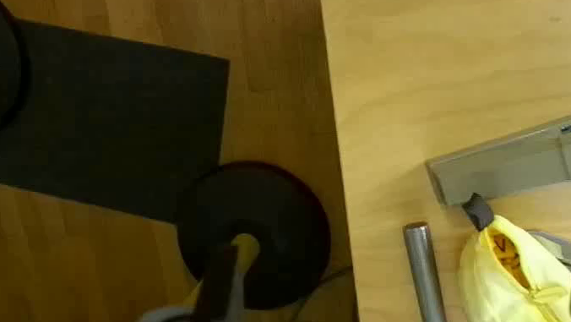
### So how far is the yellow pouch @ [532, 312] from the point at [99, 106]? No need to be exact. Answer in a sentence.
My estimate is 1.1 m.

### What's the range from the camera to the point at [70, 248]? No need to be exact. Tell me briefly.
Looks like 1.5 m.

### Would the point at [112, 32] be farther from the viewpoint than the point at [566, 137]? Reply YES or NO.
YES

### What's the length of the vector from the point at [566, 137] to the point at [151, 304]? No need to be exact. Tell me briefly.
About 1.2 m apart.

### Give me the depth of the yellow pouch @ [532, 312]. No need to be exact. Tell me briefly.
Around 0.5 m.

